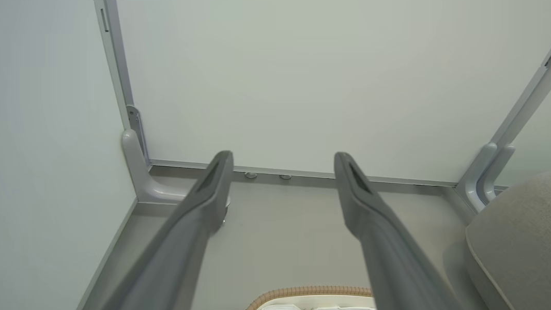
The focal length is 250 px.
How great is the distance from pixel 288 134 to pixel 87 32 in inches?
17.84

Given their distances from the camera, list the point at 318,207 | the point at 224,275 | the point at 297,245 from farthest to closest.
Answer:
the point at 318,207 > the point at 297,245 > the point at 224,275

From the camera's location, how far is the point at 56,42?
0.959 feet

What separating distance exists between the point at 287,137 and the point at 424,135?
37.5 centimetres

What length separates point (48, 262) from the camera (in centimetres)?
32.4

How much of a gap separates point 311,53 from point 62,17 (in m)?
0.423

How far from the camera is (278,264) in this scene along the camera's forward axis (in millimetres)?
588

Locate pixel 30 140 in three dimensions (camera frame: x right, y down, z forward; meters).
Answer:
(-0.281, -0.016, 0.276)

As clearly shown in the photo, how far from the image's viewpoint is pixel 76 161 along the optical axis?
361 mm

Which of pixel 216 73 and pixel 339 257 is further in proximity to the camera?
pixel 339 257

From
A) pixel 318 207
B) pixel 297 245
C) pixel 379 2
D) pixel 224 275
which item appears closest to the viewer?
pixel 379 2

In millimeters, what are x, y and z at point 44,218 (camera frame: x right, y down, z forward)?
(-293, 81, 309)

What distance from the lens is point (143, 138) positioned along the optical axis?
2.099 ft

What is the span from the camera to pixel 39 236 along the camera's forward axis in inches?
11.96

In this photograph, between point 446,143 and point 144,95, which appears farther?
point 446,143

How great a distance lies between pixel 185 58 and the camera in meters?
0.526

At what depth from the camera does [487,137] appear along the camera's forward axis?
0.691 meters

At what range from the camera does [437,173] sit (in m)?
0.765

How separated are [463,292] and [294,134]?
0.554 metres

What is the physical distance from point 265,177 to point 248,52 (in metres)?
0.412

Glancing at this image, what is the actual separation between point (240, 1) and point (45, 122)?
374 mm

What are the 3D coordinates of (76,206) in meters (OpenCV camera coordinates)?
(-0.299, 0.078, 0.371)

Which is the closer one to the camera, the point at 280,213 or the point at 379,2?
the point at 379,2
